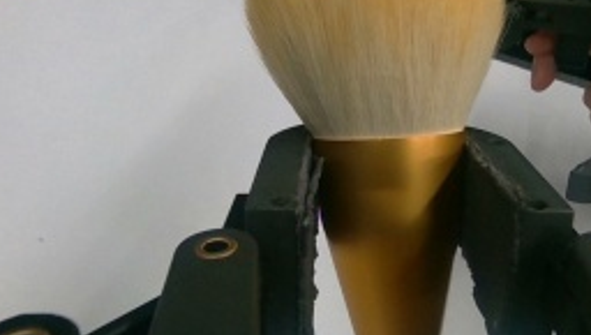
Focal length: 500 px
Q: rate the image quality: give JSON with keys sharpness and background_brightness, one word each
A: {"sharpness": "soft", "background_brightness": "bright"}
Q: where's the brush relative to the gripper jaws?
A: Between the two jaws
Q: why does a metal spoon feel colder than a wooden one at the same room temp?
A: Metal conducts heat away from your hand faster than wood does.
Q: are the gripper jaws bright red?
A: No, they're dark, greenish-black
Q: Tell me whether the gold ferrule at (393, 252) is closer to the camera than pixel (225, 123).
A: Yes.
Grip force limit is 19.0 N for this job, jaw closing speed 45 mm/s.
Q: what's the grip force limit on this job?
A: The grip force limit is 19.0 N.
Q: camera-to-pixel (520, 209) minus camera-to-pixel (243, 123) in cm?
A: -27 cm.
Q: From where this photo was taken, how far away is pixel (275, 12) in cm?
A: 7 cm.
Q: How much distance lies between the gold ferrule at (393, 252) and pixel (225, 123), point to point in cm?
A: 26 cm.
